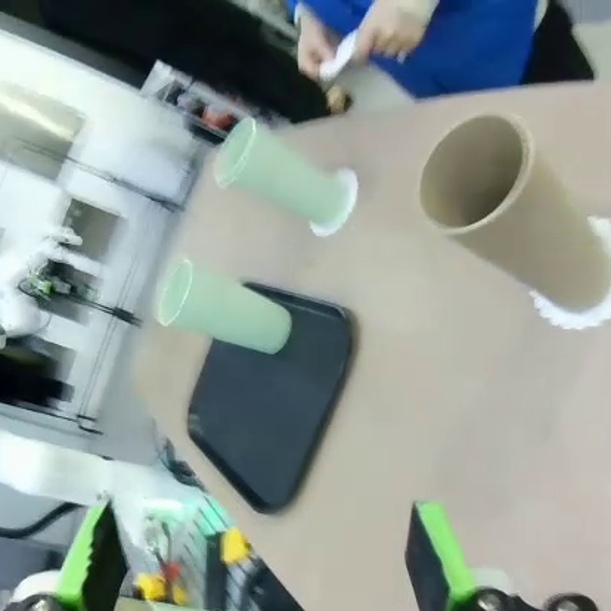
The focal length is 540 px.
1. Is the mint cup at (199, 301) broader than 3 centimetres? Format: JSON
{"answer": true}
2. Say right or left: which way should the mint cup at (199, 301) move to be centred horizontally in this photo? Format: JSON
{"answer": "right"}
